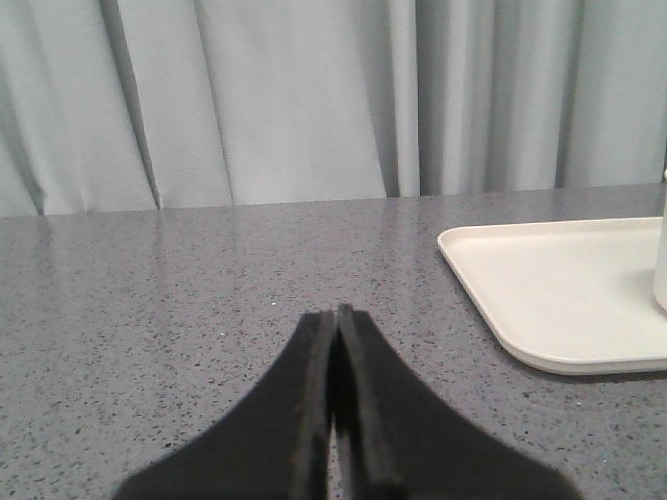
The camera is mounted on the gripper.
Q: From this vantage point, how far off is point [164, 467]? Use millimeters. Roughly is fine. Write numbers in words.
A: Sixty-one millimetres.
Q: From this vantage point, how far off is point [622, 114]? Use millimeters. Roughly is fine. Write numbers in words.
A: Six hundred thirty-seven millimetres.
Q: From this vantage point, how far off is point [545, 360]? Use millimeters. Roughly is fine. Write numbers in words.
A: Two hundred seventy millimetres.
